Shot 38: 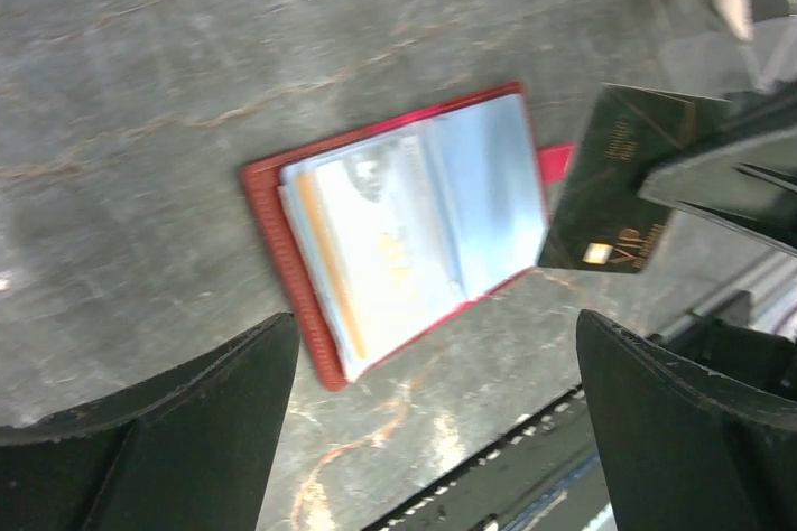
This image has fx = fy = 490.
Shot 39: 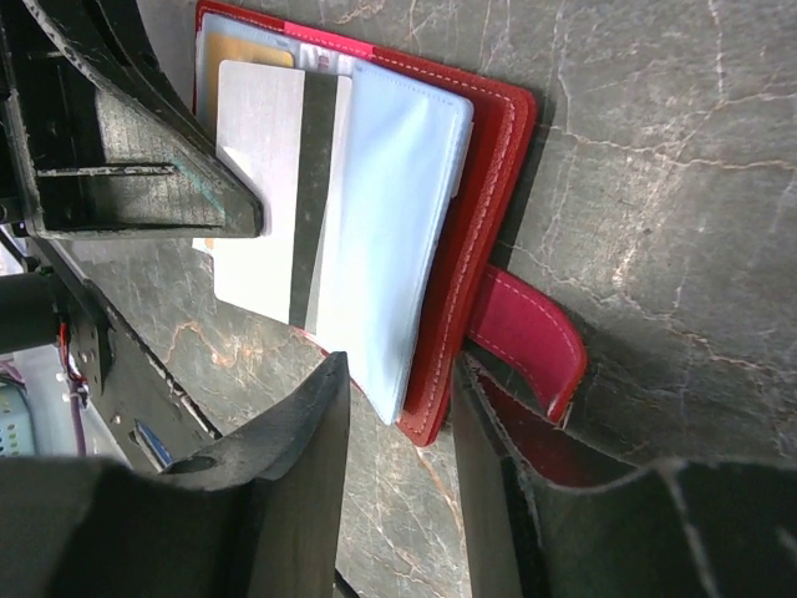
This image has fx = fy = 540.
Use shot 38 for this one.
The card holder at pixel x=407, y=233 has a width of 9.8 cm.
